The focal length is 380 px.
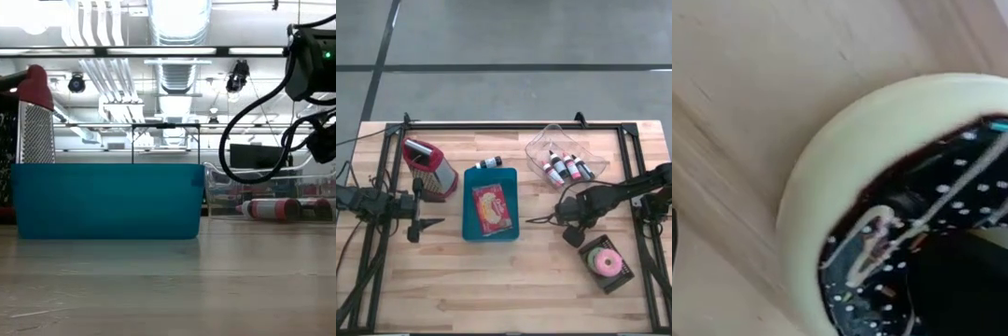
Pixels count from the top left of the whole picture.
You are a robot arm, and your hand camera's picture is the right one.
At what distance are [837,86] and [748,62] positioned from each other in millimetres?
23

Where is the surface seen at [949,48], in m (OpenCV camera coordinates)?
(0.026, -0.030, 0.100)

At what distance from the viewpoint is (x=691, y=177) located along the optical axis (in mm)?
99

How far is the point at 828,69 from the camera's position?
95 mm

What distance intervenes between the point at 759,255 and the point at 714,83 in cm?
5.3

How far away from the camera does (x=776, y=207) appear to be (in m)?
0.11

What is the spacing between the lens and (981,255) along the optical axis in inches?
3.22

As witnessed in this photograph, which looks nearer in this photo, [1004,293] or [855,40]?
[1004,293]

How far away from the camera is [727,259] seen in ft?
0.36

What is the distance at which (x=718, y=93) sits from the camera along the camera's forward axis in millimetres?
92

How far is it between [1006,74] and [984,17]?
0.02 m

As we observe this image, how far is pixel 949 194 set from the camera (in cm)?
8.1

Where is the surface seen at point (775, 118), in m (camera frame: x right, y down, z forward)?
(-0.017, -0.013, 0.097)

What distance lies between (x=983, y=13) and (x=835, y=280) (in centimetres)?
7.2

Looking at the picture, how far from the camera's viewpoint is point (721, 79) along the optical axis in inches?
3.55

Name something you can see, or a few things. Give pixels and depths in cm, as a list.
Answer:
- pale doughnut (910, 179): 7.8 cm
